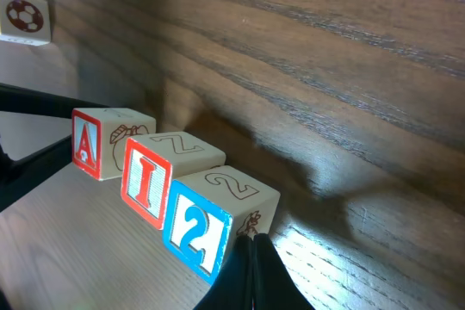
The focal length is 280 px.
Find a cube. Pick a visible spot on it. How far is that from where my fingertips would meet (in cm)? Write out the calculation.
Where the fingertips would meet: pixel (248, 256), depth ≈ 9.5 cm
Cube: pixel (102, 126), depth ≈ 12.5 cm
Forward = object depth - fingertip depth = 12.5 - 9.5 = 3.0 cm
Right of the fingertips ≈ -6.6 cm
Down from the fingertips ≈ -4.7 cm
Straight-line distance = √(forward² + right² + down²) = √(3.0² + (-6.6)² + (-4.7)²) = 8.6 cm
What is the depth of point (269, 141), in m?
0.11
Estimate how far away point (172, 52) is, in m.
0.14
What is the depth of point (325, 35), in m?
0.09
